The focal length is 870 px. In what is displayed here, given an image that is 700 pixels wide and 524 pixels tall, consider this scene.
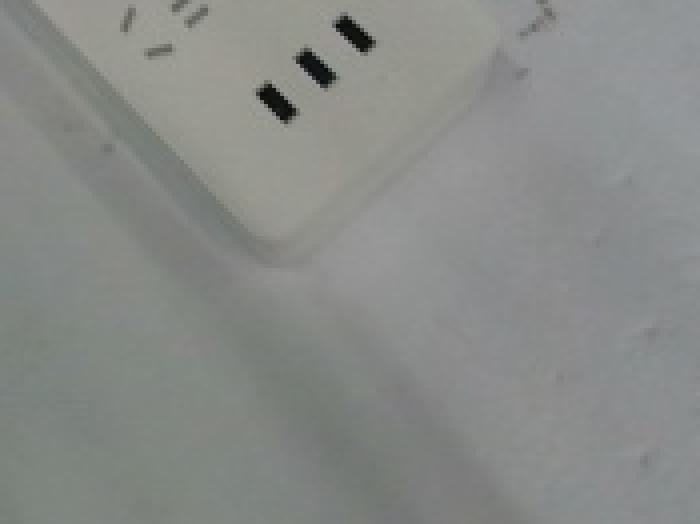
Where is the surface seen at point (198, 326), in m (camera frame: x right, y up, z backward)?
(-0.043, -0.018, -0.243)

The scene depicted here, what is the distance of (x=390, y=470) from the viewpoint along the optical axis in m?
0.235

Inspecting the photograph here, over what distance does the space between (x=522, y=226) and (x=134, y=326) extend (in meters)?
0.112

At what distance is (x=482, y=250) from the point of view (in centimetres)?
24.8

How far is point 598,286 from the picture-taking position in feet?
0.809

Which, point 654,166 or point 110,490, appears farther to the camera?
point 654,166

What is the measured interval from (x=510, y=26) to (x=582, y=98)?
0.030 meters

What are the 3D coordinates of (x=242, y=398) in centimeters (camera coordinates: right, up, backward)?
(-3.0, -3.7, -23.9)

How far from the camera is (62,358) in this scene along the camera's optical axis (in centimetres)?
24.1

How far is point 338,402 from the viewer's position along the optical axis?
0.239 metres

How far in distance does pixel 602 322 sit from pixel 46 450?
15.6 cm

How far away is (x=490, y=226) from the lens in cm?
25.0

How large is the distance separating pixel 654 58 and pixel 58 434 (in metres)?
0.200

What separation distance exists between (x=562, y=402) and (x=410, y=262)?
54mm

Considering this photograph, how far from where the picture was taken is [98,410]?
23.8 centimetres

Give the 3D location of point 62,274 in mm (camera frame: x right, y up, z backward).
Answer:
(-84, -4, -246)

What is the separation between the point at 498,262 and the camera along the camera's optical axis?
0.248 metres

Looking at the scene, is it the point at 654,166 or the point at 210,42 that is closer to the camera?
the point at 210,42

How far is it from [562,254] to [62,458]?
149mm

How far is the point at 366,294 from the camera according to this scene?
245 mm

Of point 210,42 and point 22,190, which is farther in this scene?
point 22,190
